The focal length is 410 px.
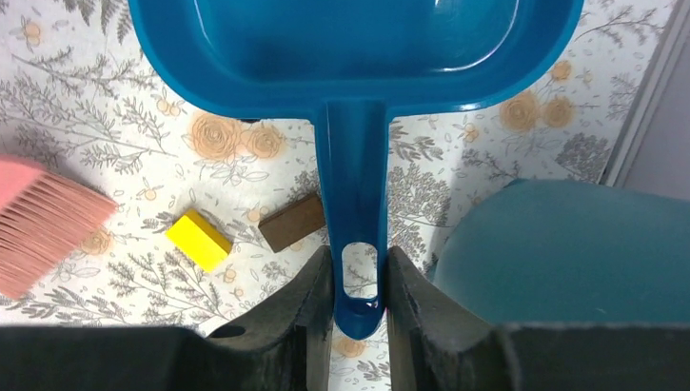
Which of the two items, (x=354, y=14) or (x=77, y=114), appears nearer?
(x=354, y=14)

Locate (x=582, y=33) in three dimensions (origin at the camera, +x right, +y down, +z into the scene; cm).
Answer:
(22.6, -15.4, 38.1)

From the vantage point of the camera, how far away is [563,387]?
0.103ft

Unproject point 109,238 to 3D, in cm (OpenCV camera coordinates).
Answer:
(-20.6, 3.8, 36.8)

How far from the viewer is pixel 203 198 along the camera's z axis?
371 millimetres

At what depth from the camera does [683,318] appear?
15.0 centimetres

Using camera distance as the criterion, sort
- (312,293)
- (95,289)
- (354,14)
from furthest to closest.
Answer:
(95,289) → (354,14) → (312,293)

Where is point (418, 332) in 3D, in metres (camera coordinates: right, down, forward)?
(0.013, 0.025, 0.073)

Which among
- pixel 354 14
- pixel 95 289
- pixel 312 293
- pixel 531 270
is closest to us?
pixel 312 293

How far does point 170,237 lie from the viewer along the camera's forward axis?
0.350 metres

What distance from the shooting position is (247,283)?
392 millimetres

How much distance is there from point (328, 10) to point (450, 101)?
0.045 m

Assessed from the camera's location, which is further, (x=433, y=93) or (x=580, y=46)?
(x=580, y=46)

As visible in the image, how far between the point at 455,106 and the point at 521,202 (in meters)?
0.239

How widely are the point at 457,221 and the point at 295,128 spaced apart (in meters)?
0.180

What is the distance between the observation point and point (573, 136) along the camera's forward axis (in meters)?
0.401

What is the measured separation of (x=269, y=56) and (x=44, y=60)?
0.303m

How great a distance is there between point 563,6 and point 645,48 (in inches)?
15.29

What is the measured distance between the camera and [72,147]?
0.349 meters

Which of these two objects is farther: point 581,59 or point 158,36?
point 581,59

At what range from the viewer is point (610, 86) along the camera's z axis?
39.4cm

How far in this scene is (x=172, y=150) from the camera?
0.359m

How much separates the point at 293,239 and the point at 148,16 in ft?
0.903
